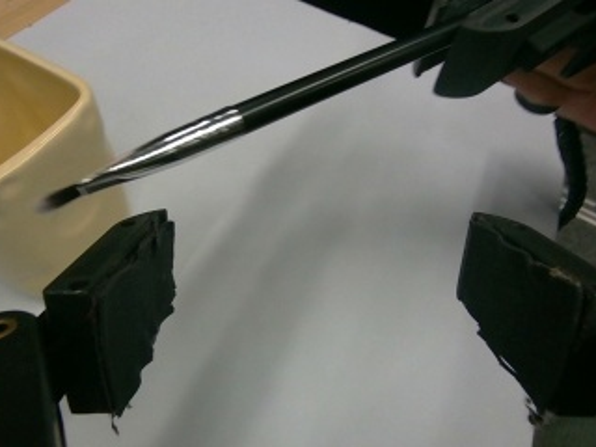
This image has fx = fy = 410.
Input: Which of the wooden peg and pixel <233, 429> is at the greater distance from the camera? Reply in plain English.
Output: I'd need a view that shows the wooden peg, and this one doesn't.
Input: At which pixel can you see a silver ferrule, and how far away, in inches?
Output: <183, 144>, 2.8 inches
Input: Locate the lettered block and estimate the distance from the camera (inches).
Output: I'd need a view that shows the lettered block, and this one doesn't.
